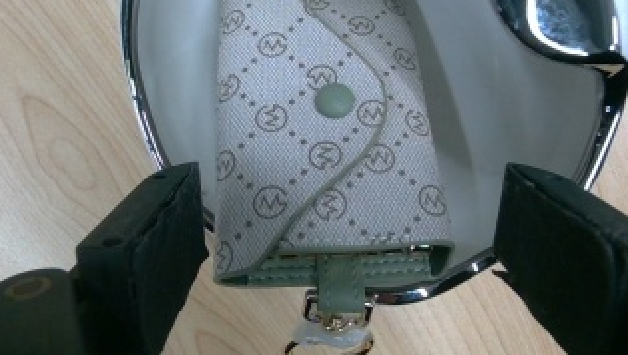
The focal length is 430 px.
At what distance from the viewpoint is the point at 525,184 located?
0.084 m

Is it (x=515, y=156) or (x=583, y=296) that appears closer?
(x=583, y=296)

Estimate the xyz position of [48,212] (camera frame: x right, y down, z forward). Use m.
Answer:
(-0.111, 0.015, 0.182)

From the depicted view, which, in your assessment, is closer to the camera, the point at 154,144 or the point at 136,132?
the point at 154,144

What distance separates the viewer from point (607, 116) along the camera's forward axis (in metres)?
0.101

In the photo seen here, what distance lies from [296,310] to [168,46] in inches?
5.38

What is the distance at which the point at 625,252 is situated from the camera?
0.063 metres

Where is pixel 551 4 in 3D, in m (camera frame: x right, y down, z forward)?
(0.047, -0.034, 0.084)

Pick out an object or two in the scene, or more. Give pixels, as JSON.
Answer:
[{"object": "pouch", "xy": [321, 162]}, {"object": "bowl", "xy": [531, 136]}]

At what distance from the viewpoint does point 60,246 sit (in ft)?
0.606

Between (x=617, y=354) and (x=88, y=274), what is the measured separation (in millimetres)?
80

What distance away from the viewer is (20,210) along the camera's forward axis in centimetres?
17.9

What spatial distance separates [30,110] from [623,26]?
19.8 centimetres

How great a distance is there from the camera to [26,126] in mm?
174

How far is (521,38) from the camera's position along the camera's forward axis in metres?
0.085

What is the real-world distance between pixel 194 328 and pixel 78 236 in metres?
0.066

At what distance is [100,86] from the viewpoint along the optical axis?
17.7 centimetres

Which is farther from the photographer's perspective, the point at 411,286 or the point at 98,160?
the point at 98,160
